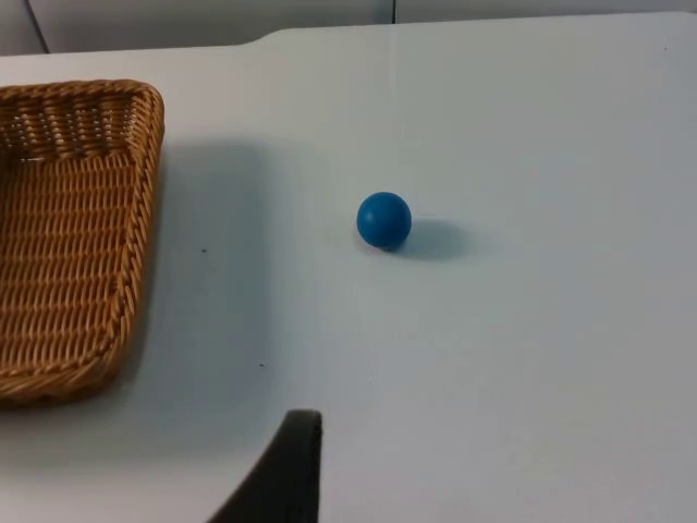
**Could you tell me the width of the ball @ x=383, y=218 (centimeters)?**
4.2

